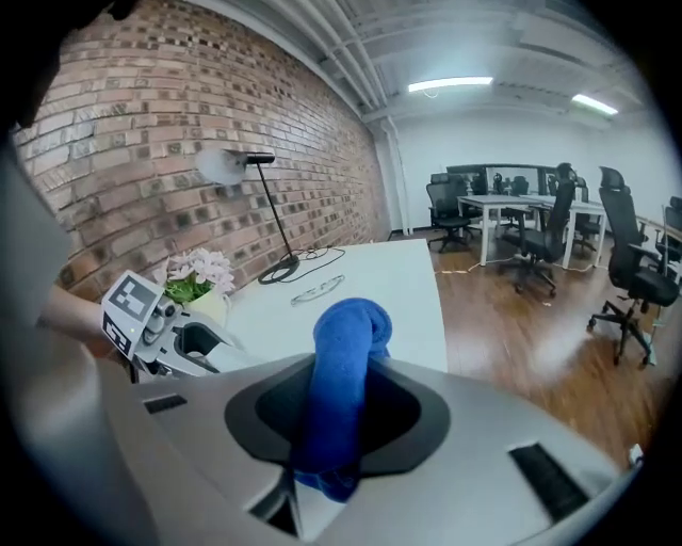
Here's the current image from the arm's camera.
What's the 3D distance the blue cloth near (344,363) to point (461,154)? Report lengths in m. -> 4.139
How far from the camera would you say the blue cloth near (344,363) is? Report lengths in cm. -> 7.8
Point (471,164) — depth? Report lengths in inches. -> 92.7
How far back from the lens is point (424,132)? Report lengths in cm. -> 240.1
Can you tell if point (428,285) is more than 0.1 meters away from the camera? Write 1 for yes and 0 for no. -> 1
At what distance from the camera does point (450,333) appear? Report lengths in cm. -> 96.9
